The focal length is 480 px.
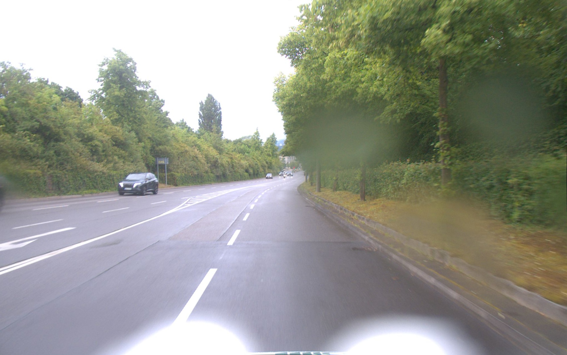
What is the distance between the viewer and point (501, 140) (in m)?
17.1

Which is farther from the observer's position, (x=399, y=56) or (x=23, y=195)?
(x=23, y=195)

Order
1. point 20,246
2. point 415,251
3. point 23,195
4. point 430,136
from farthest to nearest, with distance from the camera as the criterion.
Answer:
point 23,195
point 430,136
point 20,246
point 415,251

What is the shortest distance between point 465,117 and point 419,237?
461 inches

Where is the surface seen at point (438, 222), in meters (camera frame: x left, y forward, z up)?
(-3.39, 10.78, -1.03)

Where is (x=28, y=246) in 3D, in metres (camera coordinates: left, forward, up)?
(5.76, 10.58, -1.52)

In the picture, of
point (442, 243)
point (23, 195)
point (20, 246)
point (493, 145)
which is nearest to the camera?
point (442, 243)

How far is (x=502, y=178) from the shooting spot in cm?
897

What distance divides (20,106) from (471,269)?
100ft

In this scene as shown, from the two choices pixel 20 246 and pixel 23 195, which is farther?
pixel 23 195

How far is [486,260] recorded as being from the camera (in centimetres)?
680

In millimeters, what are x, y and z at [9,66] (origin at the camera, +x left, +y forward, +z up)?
(18218, 31127, 6745)

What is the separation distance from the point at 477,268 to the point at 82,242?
879cm

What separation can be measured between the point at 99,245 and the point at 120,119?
4278cm

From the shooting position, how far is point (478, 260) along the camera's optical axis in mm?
6855

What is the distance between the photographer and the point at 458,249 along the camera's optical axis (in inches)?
308

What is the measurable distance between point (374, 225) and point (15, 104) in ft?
83.9

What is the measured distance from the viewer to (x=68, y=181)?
1216 inches

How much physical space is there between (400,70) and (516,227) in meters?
3.46

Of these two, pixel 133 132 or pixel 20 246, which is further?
pixel 133 132

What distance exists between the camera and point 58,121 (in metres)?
31.6

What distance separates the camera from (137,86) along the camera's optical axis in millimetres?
49369

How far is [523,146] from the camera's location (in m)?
15.5
